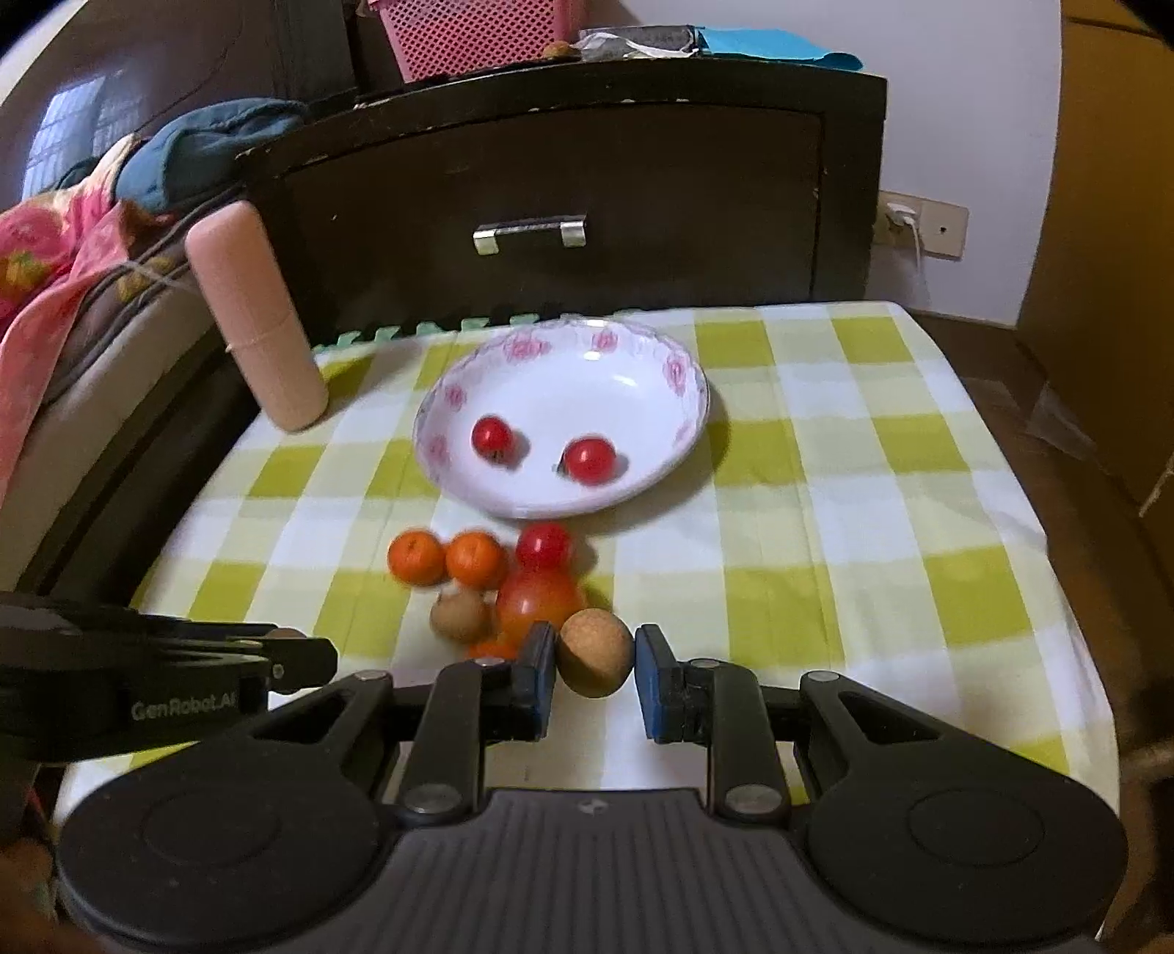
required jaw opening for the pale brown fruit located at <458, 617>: 2.9 cm.
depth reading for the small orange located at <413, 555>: 27.5 cm.
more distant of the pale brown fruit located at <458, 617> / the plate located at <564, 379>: The plate.
